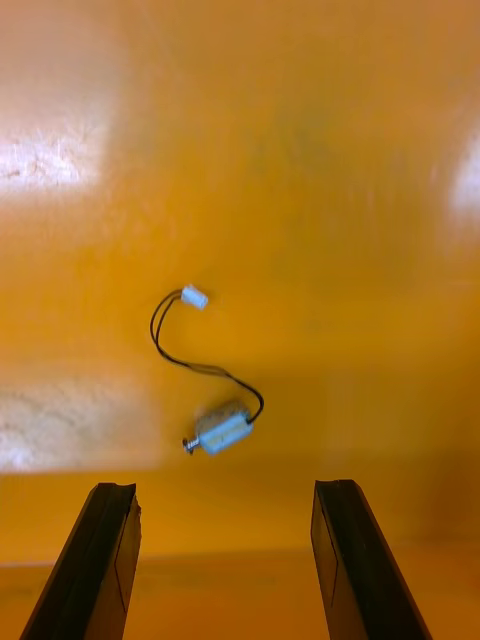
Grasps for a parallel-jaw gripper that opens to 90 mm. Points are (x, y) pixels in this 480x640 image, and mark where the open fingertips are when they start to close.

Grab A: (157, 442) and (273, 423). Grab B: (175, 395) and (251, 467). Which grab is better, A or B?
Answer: B

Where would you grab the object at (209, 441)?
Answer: [[193, 399], [242, 456]]

